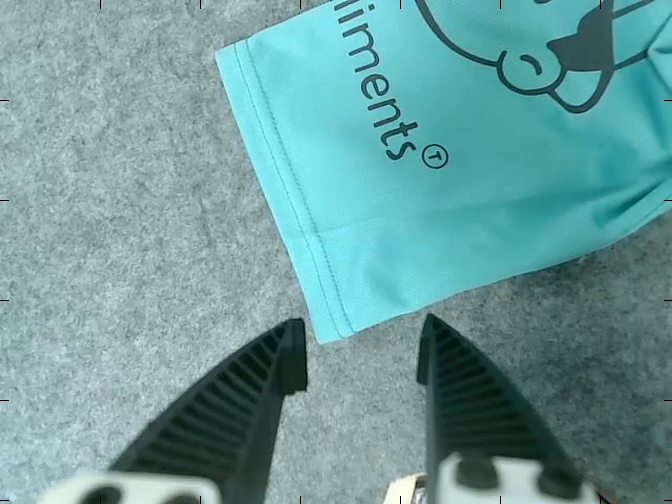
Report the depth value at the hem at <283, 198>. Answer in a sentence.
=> That's 21.8 centimeters.
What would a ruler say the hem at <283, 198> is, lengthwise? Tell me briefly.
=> Somewhere around 14.1 centimeters.
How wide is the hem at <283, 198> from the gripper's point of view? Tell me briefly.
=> Best guess: 1.7 centimeters.
